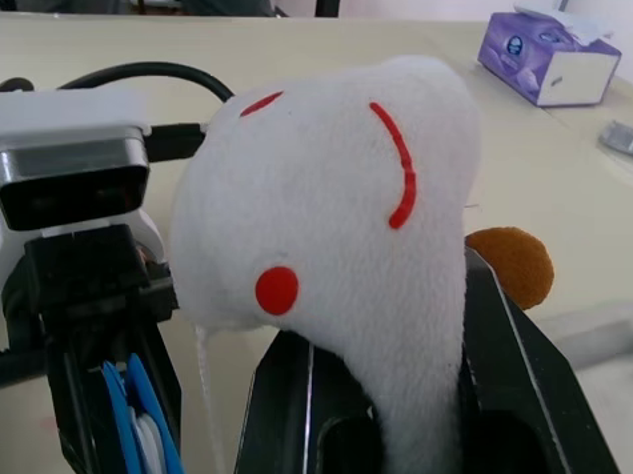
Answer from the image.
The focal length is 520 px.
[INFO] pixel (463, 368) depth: 6.1 cm.
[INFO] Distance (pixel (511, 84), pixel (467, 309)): 58.5 cm.
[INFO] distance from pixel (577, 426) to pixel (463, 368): 1.3 cm.
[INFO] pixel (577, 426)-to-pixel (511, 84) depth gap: 53.1 cm.
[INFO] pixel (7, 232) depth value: 19.0 cm.
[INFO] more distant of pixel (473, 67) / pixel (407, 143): Pixel (473, 67).
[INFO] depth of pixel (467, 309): 6.9 cm.
